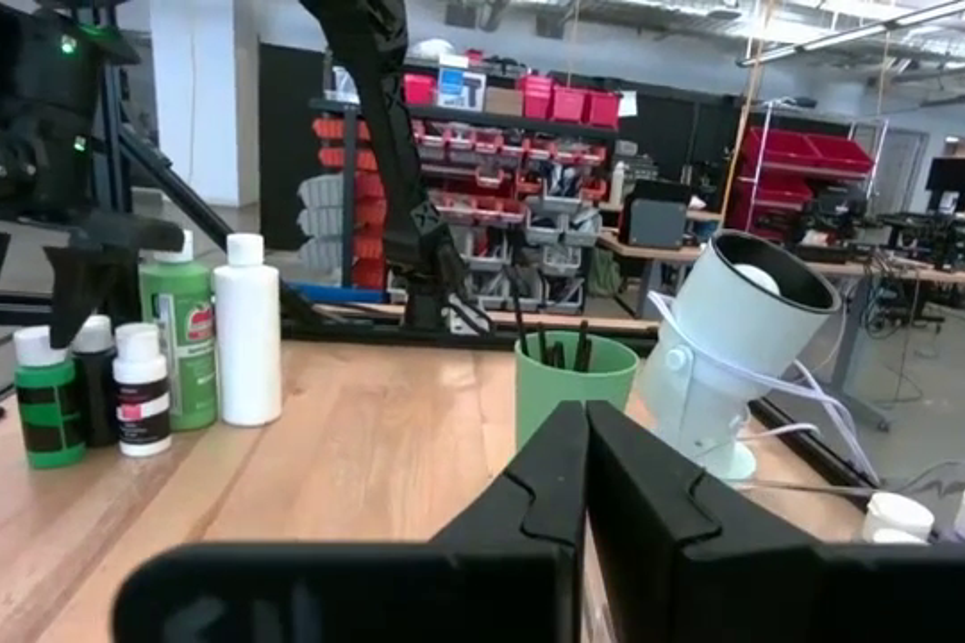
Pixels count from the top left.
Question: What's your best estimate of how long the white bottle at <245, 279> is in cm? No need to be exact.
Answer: 16cm

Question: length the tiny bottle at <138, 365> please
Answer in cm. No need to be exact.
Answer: 10cm

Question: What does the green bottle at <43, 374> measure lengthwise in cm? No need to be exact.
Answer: 10cm

